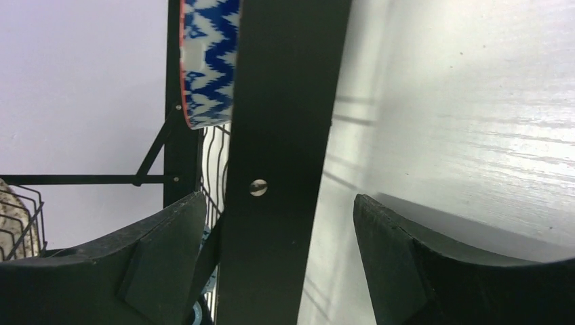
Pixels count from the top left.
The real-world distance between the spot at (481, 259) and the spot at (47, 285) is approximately 8.5 centimeters.
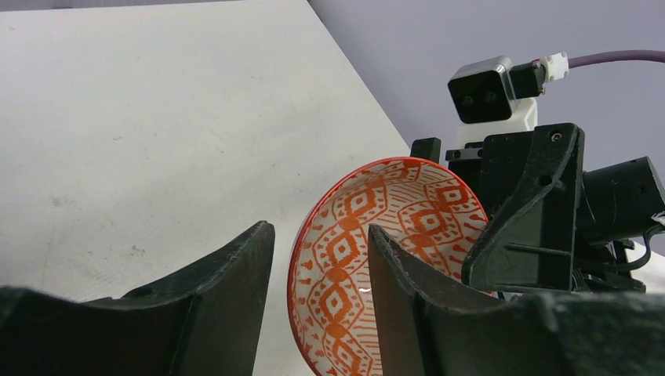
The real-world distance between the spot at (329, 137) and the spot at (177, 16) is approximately 33.1 centimeters.
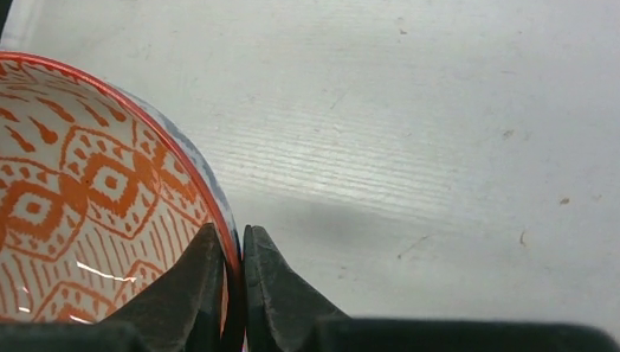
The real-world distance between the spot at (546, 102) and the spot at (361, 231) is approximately 12.4 centimeters.
